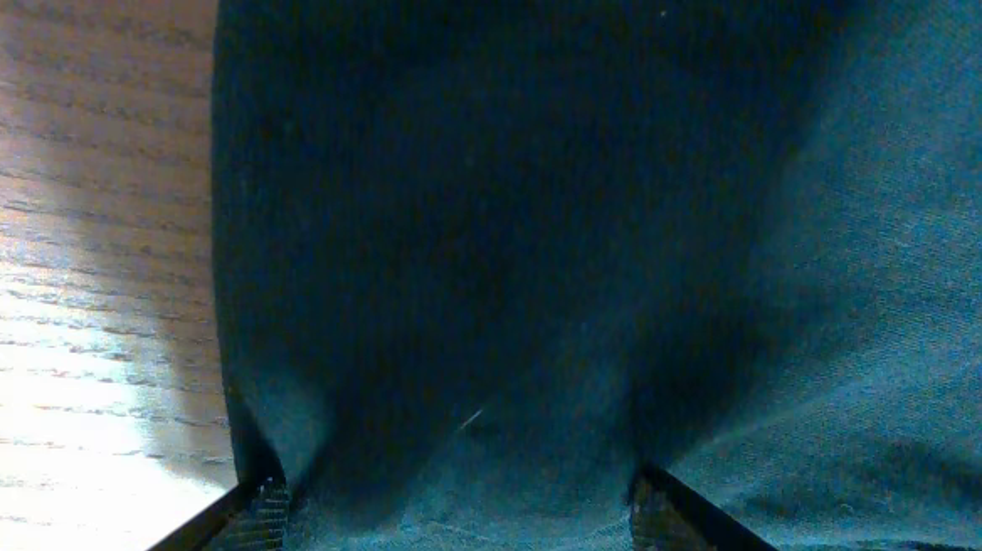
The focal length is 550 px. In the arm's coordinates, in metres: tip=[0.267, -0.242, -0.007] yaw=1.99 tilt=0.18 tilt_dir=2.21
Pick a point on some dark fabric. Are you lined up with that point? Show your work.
Dark fabric: pixel (599, 217)
Spot straight below the gripper: (443, 496)
Error right in the image ≈ 0.021 m
Error up in the image ≈ 0.051 m
Image right, in the arm's axes = (cos(yaw), sin(yaw)) = (cos(1.99), sin(1.99)) = (-0.407, 0.913)
Image up, in the arm's axes = (-sin(yaw), cos(yaw)) = (-0.913, -0.407)
Move = error right * image right + error up * image up = 0.021 * (-0.407, 0.913) + 0.051 * (-0.913, -0.407) = (-0.055, -0.002) m
New position = tip + move = (0.267, -0.242) + (-0.055, -0.002) = (0.212, -0.244) m
Length of the move = sqrt((-0.055)^2 + (-0.002)^2) = 0.055 m
Lined up (within 0.02 m)? 0.055 >= 0.02, so no
